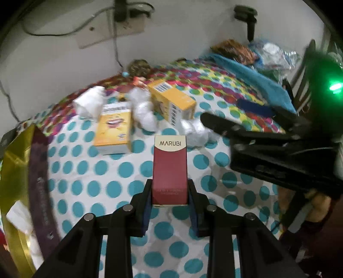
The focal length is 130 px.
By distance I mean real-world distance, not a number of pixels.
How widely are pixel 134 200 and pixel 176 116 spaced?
140 mm

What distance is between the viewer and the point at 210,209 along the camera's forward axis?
7.2cm

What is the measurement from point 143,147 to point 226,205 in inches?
5.88

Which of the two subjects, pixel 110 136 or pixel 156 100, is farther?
pixel 156 100

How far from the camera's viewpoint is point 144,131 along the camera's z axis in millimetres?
214

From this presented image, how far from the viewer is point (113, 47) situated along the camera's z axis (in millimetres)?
243

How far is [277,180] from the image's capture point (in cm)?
7.1

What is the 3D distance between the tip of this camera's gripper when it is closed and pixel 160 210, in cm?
5.2

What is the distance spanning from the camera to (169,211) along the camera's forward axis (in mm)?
153

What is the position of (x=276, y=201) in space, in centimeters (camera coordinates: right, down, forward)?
(18.2, 9.1, 15.3)

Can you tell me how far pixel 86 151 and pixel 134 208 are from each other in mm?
169

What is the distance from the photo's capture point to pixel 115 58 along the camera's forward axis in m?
0.274

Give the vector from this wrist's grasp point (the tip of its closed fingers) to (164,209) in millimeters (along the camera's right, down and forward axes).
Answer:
(-6, 44, 24)

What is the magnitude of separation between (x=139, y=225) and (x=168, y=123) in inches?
7.18

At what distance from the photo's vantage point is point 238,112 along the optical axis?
0.247m

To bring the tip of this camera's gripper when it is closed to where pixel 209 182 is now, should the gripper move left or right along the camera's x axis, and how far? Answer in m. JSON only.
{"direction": "right", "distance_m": 0.057}

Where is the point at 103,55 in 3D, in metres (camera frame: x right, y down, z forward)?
(-0.172, -0.241, 0.250)

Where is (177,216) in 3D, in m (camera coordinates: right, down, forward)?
(0.010, 0.087, 0.150)

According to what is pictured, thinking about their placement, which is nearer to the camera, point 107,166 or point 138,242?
point 138,242

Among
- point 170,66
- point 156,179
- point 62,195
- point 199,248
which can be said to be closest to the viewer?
point 156,179

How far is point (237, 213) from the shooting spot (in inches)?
5.91

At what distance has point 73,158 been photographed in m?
0.183

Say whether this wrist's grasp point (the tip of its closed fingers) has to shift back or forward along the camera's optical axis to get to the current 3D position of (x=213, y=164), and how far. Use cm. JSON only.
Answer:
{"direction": "forward", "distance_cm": 5.7}

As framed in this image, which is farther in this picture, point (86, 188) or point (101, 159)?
point (101, 159)

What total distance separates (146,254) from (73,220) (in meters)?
0.115

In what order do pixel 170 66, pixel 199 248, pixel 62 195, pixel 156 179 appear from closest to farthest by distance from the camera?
pixel 156 179, pixel 199 248, pixel 62 195, pixel 170 66

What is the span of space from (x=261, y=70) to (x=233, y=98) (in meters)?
0.194
